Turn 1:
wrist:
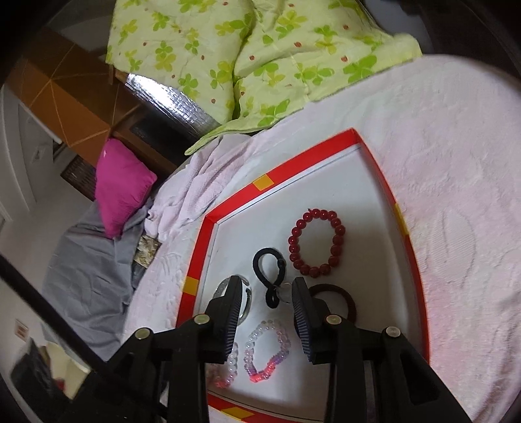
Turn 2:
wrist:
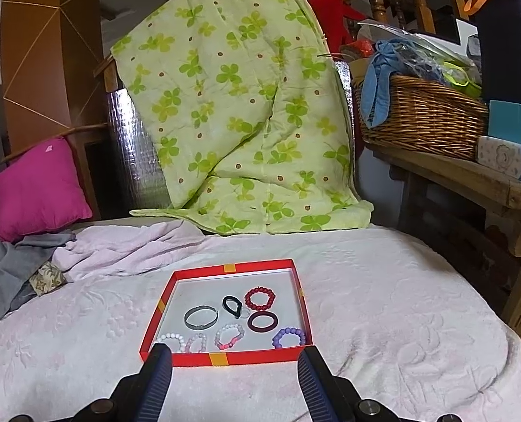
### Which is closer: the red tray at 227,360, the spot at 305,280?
the red tray at 227,360

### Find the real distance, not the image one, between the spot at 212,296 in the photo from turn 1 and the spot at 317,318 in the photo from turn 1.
18.3 cm

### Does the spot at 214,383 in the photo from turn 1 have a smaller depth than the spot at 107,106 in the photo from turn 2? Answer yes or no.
yes

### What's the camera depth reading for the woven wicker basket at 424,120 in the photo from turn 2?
70.8 cm

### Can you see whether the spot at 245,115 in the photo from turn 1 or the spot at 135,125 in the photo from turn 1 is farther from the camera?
the spot at 135,125 in the photo from turn 1

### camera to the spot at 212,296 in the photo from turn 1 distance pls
23.5 cm

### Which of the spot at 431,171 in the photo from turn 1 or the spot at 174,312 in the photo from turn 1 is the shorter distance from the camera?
the spot at 431,171 in the photo from turn 1

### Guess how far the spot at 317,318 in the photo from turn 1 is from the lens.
8.0 cm

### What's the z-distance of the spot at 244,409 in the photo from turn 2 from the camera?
30.9 cm

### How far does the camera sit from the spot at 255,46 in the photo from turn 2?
101.6 cm

